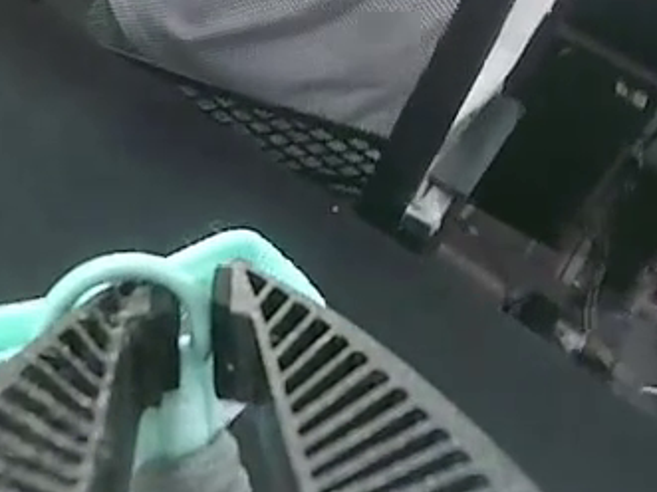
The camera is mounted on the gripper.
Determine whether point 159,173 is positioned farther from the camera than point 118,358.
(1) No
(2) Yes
2
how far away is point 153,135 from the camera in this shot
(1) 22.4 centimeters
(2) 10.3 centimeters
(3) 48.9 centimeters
3
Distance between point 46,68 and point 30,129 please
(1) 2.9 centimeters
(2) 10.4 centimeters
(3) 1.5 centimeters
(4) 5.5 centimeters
4
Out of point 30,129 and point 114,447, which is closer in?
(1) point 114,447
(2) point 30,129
1
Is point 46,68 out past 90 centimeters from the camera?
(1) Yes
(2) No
2
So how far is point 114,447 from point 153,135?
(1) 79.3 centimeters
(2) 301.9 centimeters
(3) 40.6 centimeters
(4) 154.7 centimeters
3
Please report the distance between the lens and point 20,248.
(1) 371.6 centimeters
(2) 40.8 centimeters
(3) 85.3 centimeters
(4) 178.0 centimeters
2
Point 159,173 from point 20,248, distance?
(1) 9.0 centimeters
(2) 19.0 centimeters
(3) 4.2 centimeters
1
